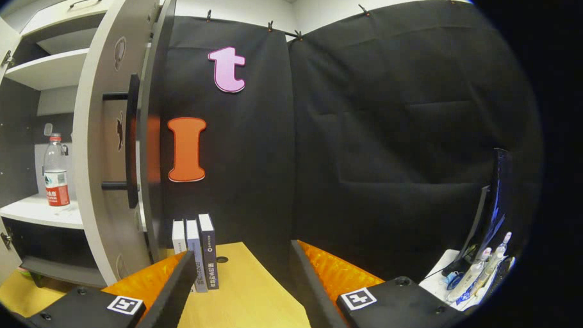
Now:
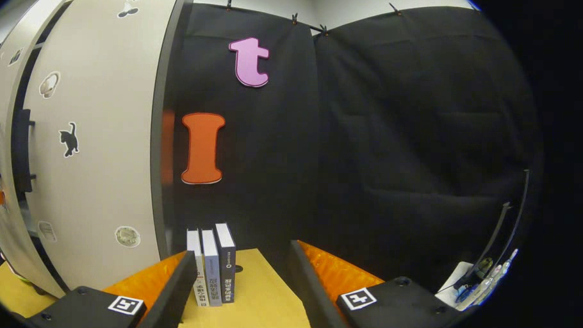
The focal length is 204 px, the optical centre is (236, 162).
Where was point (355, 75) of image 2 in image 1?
[327, 77]
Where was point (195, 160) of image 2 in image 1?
[180, 160]
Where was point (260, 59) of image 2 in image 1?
[237, 66]
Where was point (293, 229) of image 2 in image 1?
[274, 221]
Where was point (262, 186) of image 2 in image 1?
[243, 185]
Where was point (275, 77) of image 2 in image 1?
[251, 83]
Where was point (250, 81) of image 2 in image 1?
[227, 87]
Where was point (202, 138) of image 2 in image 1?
[186, 140]
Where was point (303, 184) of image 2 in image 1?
[282, 181]
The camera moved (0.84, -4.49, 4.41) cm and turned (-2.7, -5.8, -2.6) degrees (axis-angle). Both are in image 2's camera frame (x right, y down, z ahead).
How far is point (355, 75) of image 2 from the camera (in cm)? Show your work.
Same point in image 1: (327, 77)
Lens distortion: too large to triangulate
Depth ~ 79.0 cm
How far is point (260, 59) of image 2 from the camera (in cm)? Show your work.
Same point in image 1: (237, 66)
Lens distortion: too large to triangulate
Depth ~ 92.3 cm
